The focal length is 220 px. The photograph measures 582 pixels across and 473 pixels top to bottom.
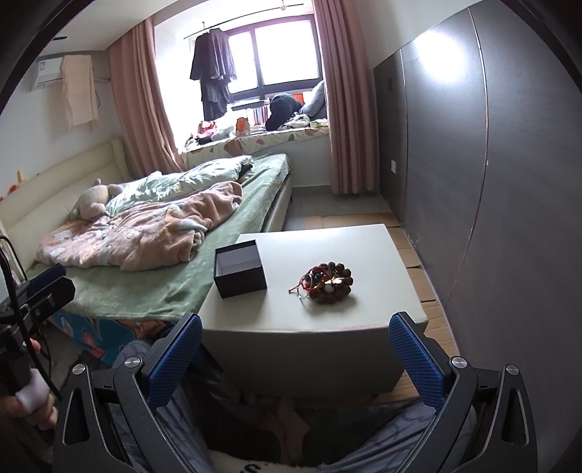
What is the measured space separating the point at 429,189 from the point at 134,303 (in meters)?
1.260

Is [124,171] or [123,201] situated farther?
[124,171]

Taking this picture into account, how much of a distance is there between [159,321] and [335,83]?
186.9 cm

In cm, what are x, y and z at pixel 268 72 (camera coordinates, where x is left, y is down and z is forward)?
(33.7, -228.9, 219.8)

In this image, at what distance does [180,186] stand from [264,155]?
0.904m

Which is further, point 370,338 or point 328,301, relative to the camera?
point 328,301

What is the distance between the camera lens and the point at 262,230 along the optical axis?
3.466 ft

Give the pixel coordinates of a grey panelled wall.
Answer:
(491, 164)

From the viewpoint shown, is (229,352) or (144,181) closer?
(229,352)

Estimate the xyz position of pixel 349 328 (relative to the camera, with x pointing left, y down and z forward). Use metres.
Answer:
(-0.092, 0.130, 0.352)

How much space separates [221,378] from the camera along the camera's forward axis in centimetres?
46.9

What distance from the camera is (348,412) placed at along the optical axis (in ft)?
1.813

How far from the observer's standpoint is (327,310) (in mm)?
395

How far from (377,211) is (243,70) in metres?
2.499

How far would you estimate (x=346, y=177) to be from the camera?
184.1 centimetres

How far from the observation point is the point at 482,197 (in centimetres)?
51.3

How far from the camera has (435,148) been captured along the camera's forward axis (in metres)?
0.783

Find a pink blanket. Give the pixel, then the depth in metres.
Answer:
[146, 233], 0.627 metres

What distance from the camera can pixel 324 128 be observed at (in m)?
1.742
